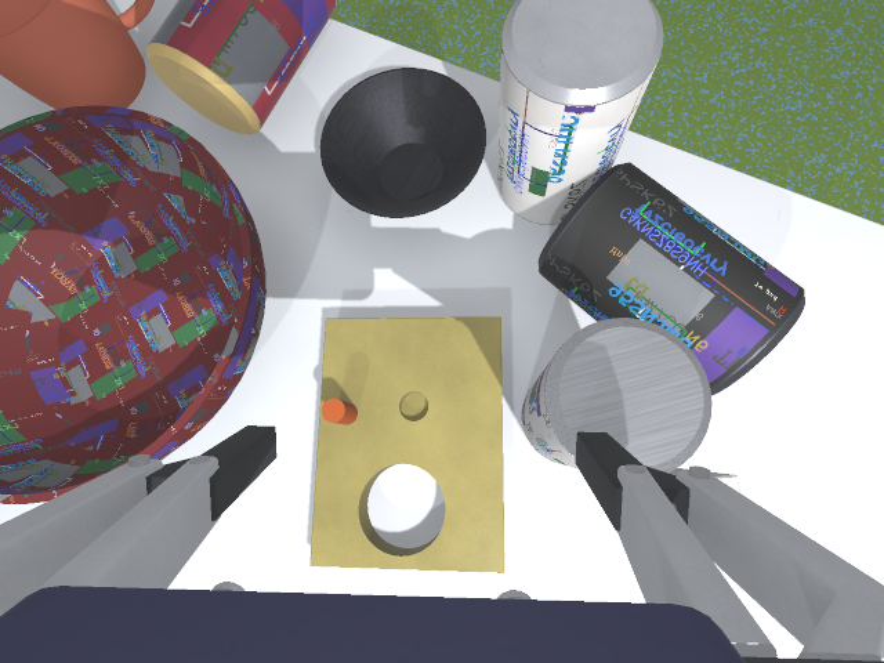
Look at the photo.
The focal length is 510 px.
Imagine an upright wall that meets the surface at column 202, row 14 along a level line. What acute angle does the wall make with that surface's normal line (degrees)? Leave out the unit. 7
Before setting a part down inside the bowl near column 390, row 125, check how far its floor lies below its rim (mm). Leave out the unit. 35
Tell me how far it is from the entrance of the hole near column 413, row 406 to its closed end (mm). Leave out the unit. 7
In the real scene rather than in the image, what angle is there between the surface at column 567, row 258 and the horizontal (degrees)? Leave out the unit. 57
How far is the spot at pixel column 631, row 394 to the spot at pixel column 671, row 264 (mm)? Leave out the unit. 97
